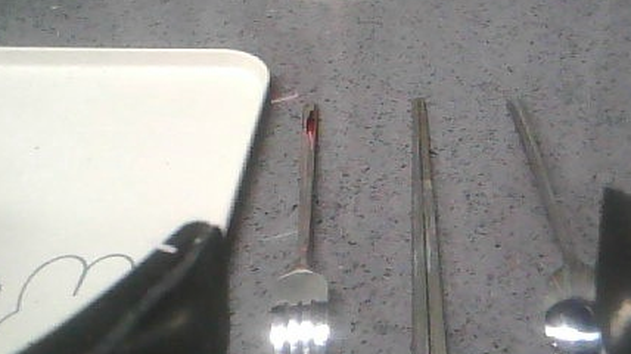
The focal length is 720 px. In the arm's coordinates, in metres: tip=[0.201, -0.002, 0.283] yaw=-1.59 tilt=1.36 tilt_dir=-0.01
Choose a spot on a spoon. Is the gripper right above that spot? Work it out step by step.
Spoon: at (572, 329)
Where the gripper would land: below the image
Offset right in the image ≈ 0.058 m
Offset up in the image ≈ 0.120 m
Image right, in the arm's axes = (cos(yaw), sin(yaw)) = (cos(-1.59), sin(-1.59)) = (-0.019, -1.000)
Image up, in the arm's axes = (-sin(yaw), cos(yaw)) = (1.000, -0.019)
Move = offset right × image right + offset up × image up = 0.058 × (-0.019, -1.000) + 0.120 × (1.000, -0.019) = (0.119, -0.060) m
New position = tip + move = (0.201, -0.002) + (0.119, -0.060) = (0.320, -0.062) m
Distance to move = √(0.119² + (-0.060)²) = 0.133 m
Lined up (within 0.02 m)? 0.133 ≥ 0.02, so no
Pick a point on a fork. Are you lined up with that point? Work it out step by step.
Fork: at (300, 331)
Where the gripper would land: below the image
Offset right in the image ≈ -0.057 m
Offset up in the image ≈ 0.118 m
Image right, in the arm's axes = (cos(yaw), sin(yaw)) = (cos(-1.59), sin(-1.59)) = (-0.019, -1.000)
Image up, in the arm's axes = (-sin(yaw), cos(yaw)) = (1.000, -0.019)
Move = offset right × image right + offset up × image up = -0.057 × (-0.019, -1.000) + 0.118 × (1.000, -0.019) = (0.119, 0.055) m
New position = tip + move = (0.201, -0.002) + (0.119, 0.055) = (0.320, 0.053) m
Distance to move = √(0.119² + 0.055²) = 0.131 m
Lined up (within 0.02 m)? 0.131 ≥ 0.02, so no
